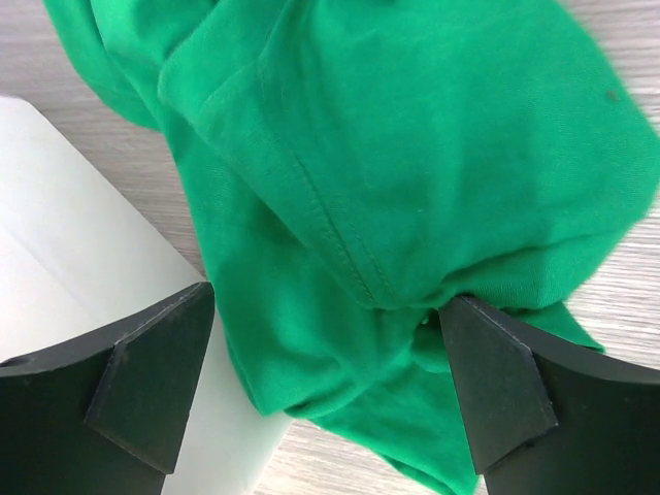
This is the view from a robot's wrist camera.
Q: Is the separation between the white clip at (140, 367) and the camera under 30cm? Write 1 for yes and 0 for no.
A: The camera can't see the white clip from here.
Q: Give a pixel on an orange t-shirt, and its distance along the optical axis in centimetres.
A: I can't find the orange t-shirt in this picture.
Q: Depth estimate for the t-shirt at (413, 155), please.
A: 13.3cm or so.
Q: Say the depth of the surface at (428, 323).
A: It's about 16.2cm away.
